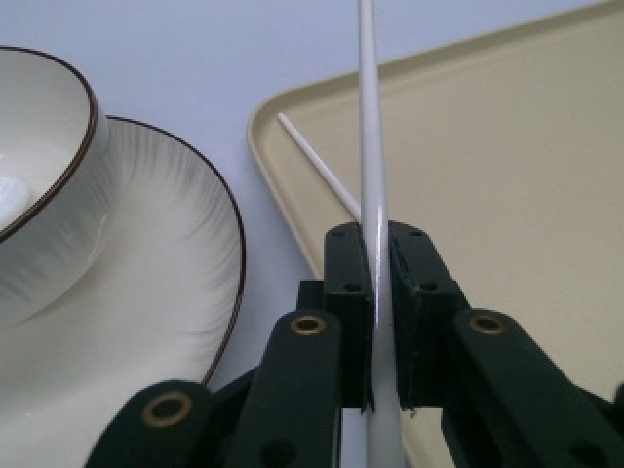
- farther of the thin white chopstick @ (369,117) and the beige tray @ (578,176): the beige tray
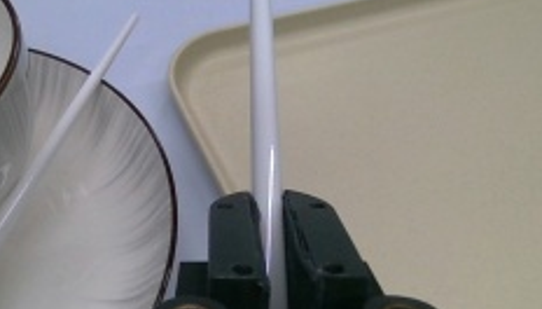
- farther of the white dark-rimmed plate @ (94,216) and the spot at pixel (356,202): the spot at pixel (356,202)
